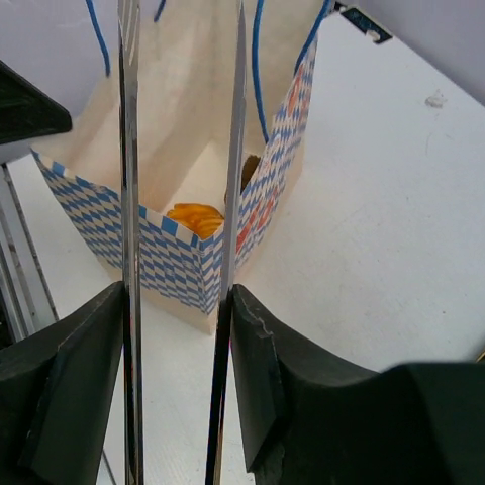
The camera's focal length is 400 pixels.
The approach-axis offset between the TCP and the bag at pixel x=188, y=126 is 381 millimeters.
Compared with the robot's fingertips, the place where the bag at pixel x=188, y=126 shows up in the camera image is higher.
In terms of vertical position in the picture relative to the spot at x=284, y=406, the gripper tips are further up.
